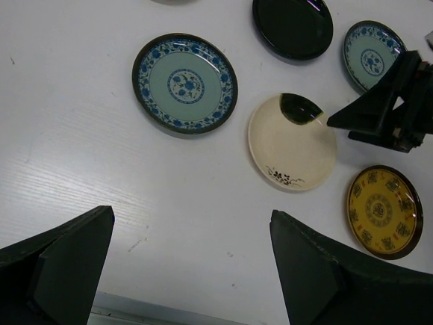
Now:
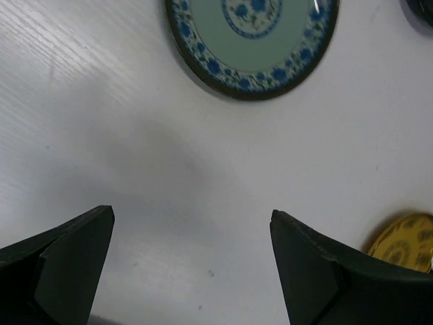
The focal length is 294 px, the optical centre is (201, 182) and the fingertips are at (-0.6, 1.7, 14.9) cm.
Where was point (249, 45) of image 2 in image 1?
[193, 106]
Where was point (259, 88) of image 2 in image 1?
[208, 125]
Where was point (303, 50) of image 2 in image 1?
[225, 97]
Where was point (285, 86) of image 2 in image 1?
[222, 118]
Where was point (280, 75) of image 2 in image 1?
[217, 114]
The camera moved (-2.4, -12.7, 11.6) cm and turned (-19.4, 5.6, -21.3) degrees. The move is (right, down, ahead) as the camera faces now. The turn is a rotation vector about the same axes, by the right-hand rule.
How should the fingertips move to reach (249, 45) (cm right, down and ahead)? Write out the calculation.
In image 1: (193, 106)
Lens distortion: small
Corrected for the turn = (193, 106) rotated by (19.4, -5.6, 21.3) degrees = (214, -16)
Disparity in y = -16 - 45 = -61 px
Pixels from centre = -16 - 182 = -198 px
Depth = (focal length * move down - pixels from centre * move ahead) / disparity = (294 * (-12.7) - (-198) * 11.6) / (-61) = (-3733.8 - (-2296.8)) / (-61) = -1437 / (-61) = 23.6 cm
Right of the camera = (x - centre x) * depth / focal length = (249 - 201) * 23.6 / 294 = 3.9 cm
Down from the camera = (y - centre y) * depth / focal length = (45 - 182) * 23.6 / 294 = -11.0 cm
Offset = (right, down, depth) - fingertips = (3.9, -11.0, 23.6) - (-0.6, 1.7, 14.9) = (4.5, -12.7, 8.7) cm
If I closed now, would that point be between the fingertips? no
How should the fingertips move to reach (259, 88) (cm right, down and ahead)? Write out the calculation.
In image 1: (208, 125)
Lens distortion: small
Corrected for the turn = (208, 125) rotated by (19.4, -5.6, 21.3) degrees = (222, 14)
Disparity in y = 14 - 88 = -74 px
Pixels from centre = 14 - 182 = -168 px
Depth = (focal length * move down - pixels from centre * move ahead) / disparity = (294 * (-12.7) - (-168) * 11.6) / (-74) = (-3733.8 - (-1948.8)) / (-74) = -1785 / (-74) = 24.1 cm
Right of the camera = (x - centre x) * depth / focal length = (259 - 201) * 24.1 / 294 = 4.8 cm
Down from the camera = (y - centre y) * depth / focal length = (88 - 182) * 24.1 / 294 = -7.7 cm
Offset = (right, down, depth) - fingertips = (4.8, -7.7, 24.1) - (-0.6, 1.7, 14.9) = (5.4, -9.4, 9.2) cm
If I closed now, would that point be between the fingertips? no
